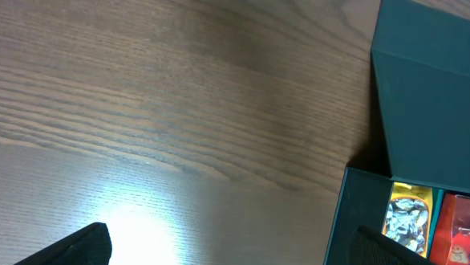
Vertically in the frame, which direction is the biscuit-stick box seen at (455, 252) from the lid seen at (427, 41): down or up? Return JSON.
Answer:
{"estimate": "down"}
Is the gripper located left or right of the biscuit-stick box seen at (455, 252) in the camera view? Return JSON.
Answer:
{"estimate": "left"}
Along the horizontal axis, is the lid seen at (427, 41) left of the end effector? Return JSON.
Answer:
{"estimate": false}
